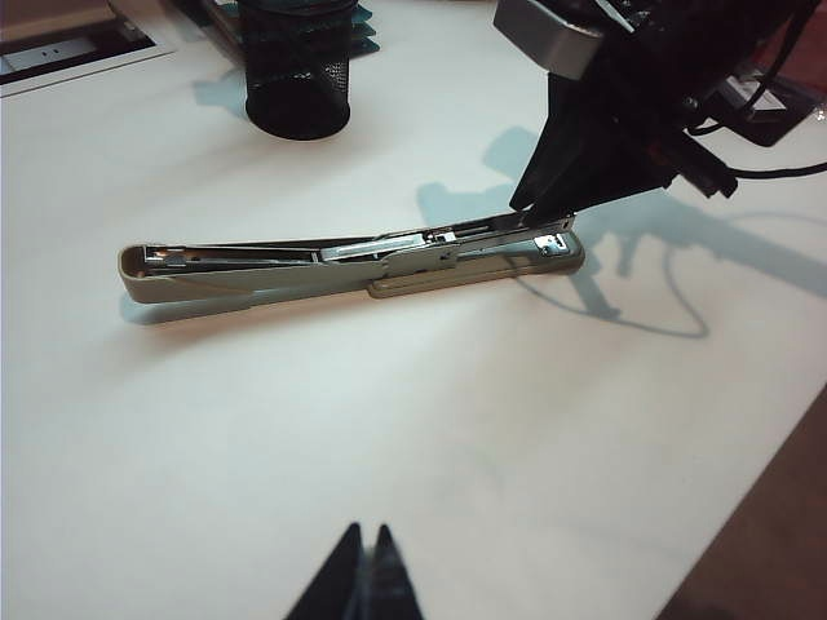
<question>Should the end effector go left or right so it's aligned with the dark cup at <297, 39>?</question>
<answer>left</answer>
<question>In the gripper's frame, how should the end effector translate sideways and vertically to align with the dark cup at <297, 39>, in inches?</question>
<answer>left 3.4in, up 1.8in</answer>
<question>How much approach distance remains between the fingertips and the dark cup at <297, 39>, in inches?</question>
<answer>15.8in</answer>
